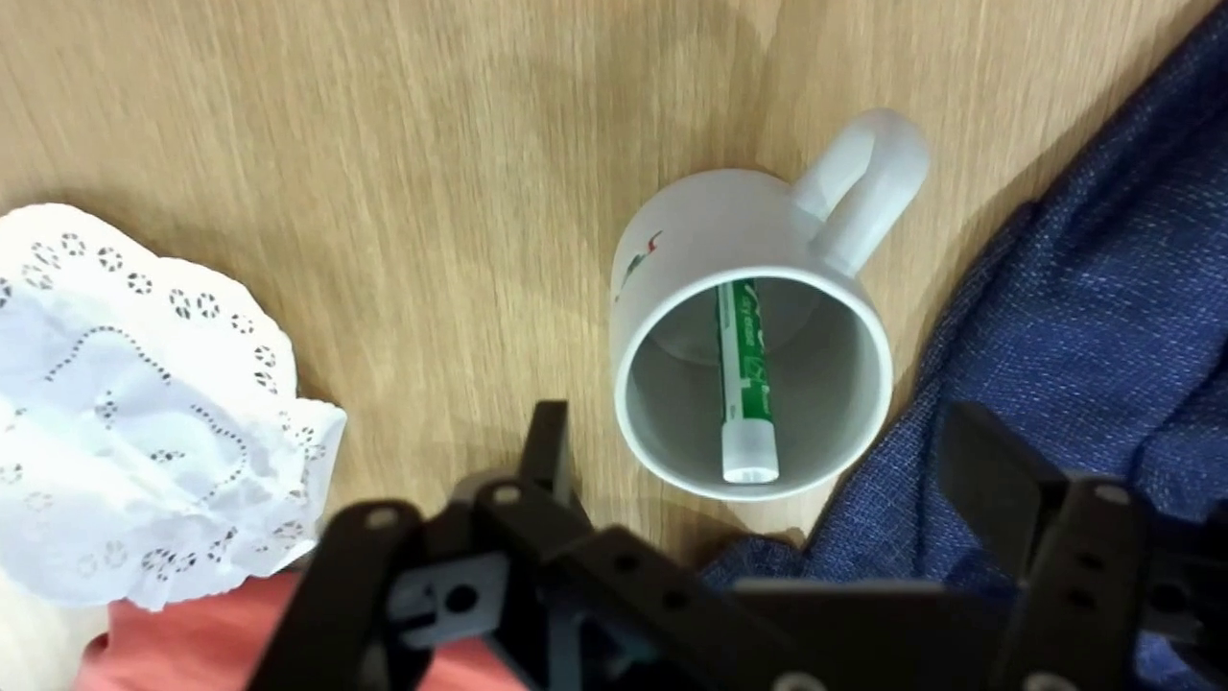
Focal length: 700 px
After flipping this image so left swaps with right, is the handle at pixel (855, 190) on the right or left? left
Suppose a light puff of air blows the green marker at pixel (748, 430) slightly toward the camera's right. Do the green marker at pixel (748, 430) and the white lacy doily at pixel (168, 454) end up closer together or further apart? further apart
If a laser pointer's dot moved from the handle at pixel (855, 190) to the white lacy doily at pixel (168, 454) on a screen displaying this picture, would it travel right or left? left
